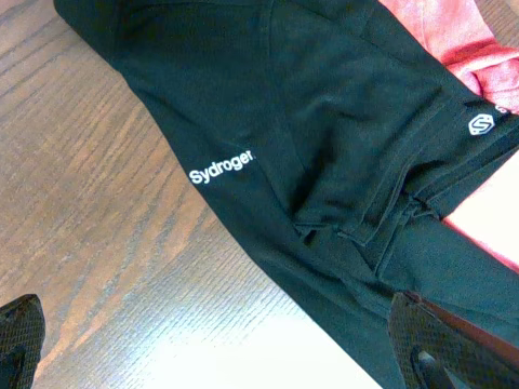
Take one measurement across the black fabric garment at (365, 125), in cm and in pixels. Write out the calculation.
True size ≈ 22.2 cm
Edges: (244, 248), (432, 58)
Size in the image = √((432 - 244)² + (248 - 58)²) = 267 px
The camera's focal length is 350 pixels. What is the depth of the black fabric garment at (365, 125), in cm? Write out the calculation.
Depth = focal length · true size / size in the image = 350 · 22.2 / 267 = 29.1 cm
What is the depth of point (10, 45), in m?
0.307
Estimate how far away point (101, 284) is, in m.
0.309
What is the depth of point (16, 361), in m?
0.087
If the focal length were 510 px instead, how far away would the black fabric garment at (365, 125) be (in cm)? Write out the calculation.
Depth = focal length · true size / size in the image = 510 · 22.2 / 267 = 42.4 cm
